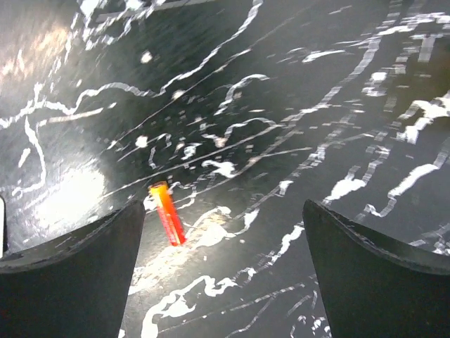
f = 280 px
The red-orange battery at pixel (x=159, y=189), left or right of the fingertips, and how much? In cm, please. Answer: Estimate: 4.2 centimetres to the left.
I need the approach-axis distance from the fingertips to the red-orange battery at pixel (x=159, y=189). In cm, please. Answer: Something like 2.4 centimetres.
